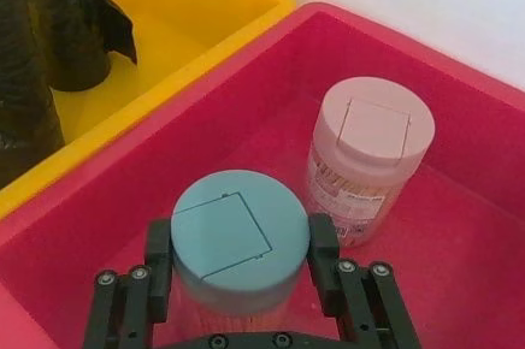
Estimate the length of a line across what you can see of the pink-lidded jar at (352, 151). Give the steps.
Real span ≈ 4.8 cm
Edges: (315, 126), (405, 186)
Apparent span = √((405 − 315)² + (186 − 126)²) = 108 px
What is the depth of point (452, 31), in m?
0.259
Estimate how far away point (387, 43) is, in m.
0.265
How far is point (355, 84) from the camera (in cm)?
21.8
